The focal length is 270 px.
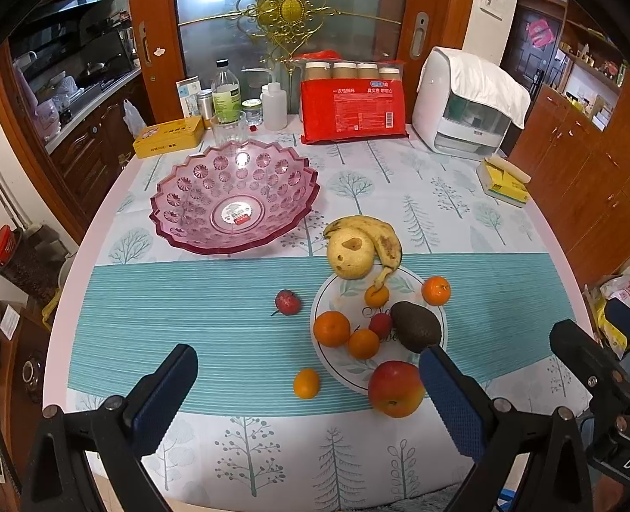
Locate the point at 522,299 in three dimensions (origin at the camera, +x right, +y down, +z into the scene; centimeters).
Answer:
(39.9, 7.5, 38.7)

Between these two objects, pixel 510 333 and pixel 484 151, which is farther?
pixel 484 151

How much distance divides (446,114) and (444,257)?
376 mm

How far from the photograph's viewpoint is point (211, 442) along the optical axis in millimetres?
242

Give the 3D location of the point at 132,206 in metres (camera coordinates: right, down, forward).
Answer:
(-0.381, -0.110, 0.456)

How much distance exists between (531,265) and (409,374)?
42.7 cm

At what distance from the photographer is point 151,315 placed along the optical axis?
1.081 feet

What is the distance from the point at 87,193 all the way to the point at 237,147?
1.250 meters

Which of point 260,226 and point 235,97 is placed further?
point 235,97

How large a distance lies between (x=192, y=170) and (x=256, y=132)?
252 mm

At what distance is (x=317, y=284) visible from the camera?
0.382 metres

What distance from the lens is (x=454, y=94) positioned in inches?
18.64

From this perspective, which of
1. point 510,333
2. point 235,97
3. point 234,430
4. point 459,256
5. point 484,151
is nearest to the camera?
point 234,430

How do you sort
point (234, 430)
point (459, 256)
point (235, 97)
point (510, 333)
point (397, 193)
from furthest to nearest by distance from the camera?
point (235, 97), point (397, 193), point (459, 256), point (510, 333), point (234, 430)

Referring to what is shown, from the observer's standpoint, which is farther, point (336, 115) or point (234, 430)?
point (336, 115)

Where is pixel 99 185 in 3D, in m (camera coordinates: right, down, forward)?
(-1.268, -0.444, 1.149)

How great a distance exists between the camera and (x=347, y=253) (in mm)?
350

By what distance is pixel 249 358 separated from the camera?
1.022ft

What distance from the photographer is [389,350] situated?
1.080 feet

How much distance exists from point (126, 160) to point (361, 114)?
1561 mm

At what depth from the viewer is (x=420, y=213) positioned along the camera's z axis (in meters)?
0.486

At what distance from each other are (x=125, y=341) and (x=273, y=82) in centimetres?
62.3

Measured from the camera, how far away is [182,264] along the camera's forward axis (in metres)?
0.385
